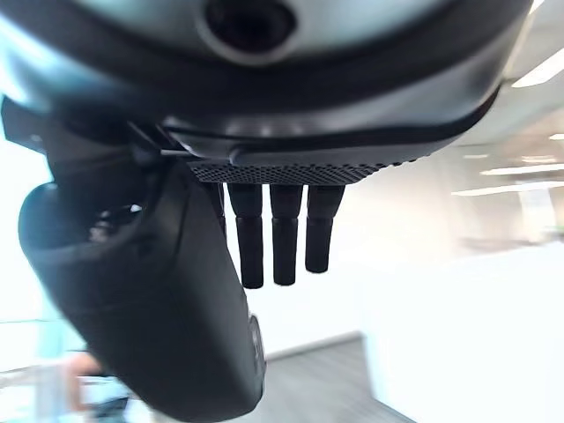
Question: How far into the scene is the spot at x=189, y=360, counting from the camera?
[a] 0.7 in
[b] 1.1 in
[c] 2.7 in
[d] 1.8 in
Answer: [c] 2.7 in

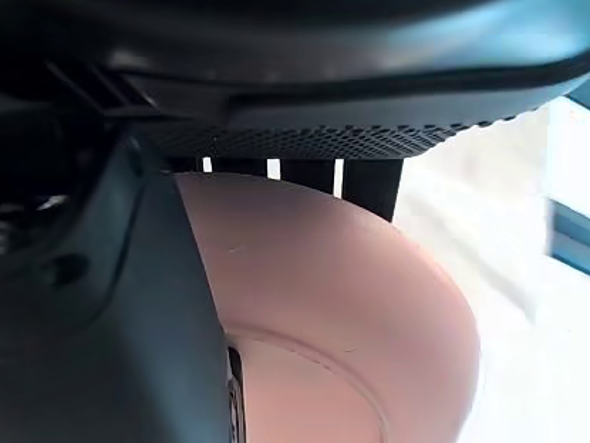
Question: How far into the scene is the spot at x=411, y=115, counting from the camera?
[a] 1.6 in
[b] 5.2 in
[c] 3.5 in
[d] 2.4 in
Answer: [d] 2.4 in

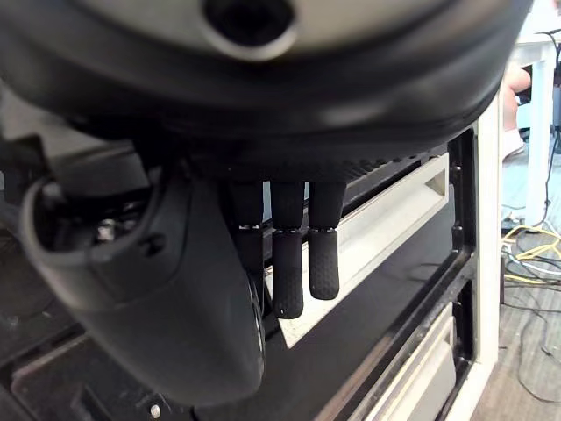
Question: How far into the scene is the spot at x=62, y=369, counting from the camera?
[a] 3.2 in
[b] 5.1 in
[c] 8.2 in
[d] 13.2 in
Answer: [b] 5.1 in

